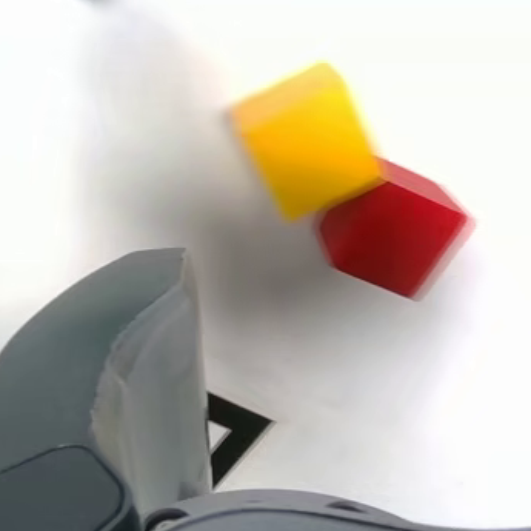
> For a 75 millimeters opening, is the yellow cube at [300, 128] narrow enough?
Yes
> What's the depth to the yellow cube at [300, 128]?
About 208 millimeters
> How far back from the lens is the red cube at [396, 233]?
About 228 millimeters
